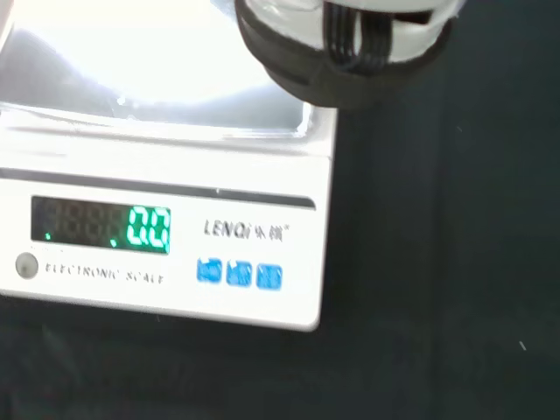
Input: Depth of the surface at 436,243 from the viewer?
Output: 317 millimetres.
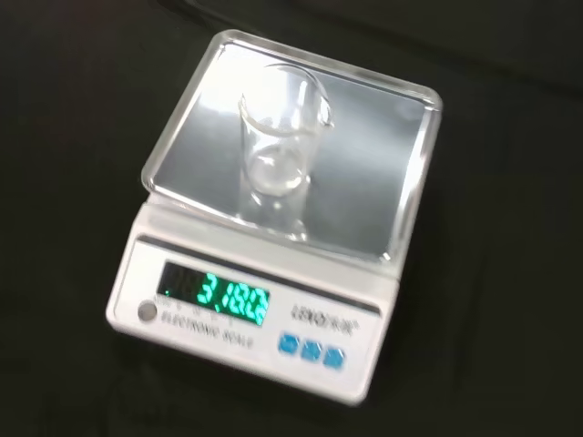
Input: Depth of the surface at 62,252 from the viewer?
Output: 428 millimetres.
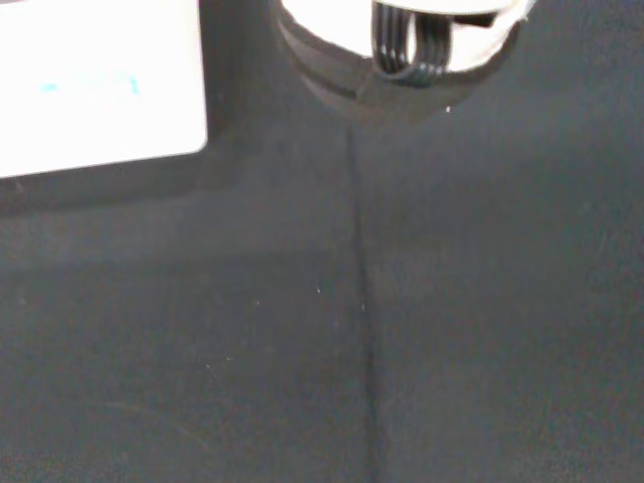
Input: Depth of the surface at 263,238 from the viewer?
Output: 277 millimetres.
